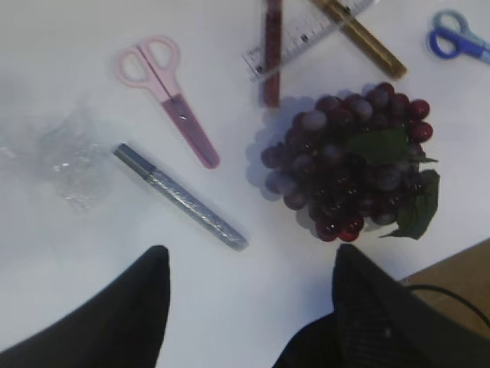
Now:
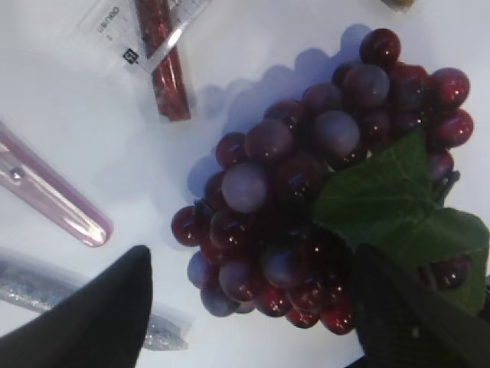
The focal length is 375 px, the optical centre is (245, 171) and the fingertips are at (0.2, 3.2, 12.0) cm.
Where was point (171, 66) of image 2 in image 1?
[276, 80]
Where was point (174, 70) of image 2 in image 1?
[276, 82]
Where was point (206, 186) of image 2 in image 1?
[285, 135]
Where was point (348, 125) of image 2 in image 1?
[368, 106]
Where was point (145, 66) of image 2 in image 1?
[265, 75]
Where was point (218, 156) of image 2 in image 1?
[293, 121]
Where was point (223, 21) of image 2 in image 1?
[303, 67]
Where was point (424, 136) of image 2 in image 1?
[406, 133]
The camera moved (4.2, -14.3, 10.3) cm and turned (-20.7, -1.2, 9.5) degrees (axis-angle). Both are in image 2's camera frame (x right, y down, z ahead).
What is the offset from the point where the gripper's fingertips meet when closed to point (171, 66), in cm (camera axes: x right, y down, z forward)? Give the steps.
In image 1: (276, 80)
Lens distortion: small
With the camera's turn undone = (276, 80) rotated by (20.7, 1.2, -9.5) degrees = (259, -91)
Parallax in y = -91 − 66 = -157 px
Pixels from centre = -91 − 171 = -262 px
Depth = (focal length × move down − pixels from centre × move ahead) ÷ parallax = (375 × (-14.3) − (-262) × 10.3) ÷ (-157) = (-5362.5 − (-2698.6)) ÷ (-157) = -2663.9 ÷ (-157) = 17.0 cm
Right of the camera = (x − centre x) × depth ÷ focal length = (171 − 245) × 17.0 ÷ 375 = -3.4 cm
Down from the camera = (y − centre y) × depth ÷ focal length = (66 − 171) × 17.0 ÷ 375 = -4.8 cm
From the fingertips = (right, down, depth) − fingertips = (-3.4, -4.8, 17.0) − (0.2, 3.2, 12.0) = (-3.6, -8.0, 5.0) cm
Is that point where the fingertips would close? no
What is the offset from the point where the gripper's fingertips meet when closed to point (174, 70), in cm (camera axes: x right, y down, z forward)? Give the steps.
In image 1: (276, 82)
Lens distortion: small
With the camera's turn undone = (276, 82) rotated by (20.7, 1.2, -9.5) degrees = (260, -88)
Parallax in y = -88 − 70 = -158 px
Pixels from centre = -88 − 171 = -259 px
Depth = (focal length × move down − pixels from centre × move ahead) ÷ parallax = (375 × (-14.3) − (-259) × 10.3) ÷ (-158) = (-5362.5 − (-2667.7)) ÷ (-158) = -2694.8 ÷ (-158) = 17.1 cm
Right of the camera = (x − centre x) × depth ÷ focal length = (174 − 245) × 17.1 ÷ 375 = -3.2 cm
Down from the camera = (y − centre y) × depth ÷ focal length = (70 − 171) × 17.1 ÷ 375 = -4.6 cm
From the fingertips = (right, down, depth) − fingertips = (-3.2, -4.6, 17.1) − (0.2, 3.2, 12.0) = (-3.4, -7.8, 5.1) cm
Is that point where the fingertips would close? no
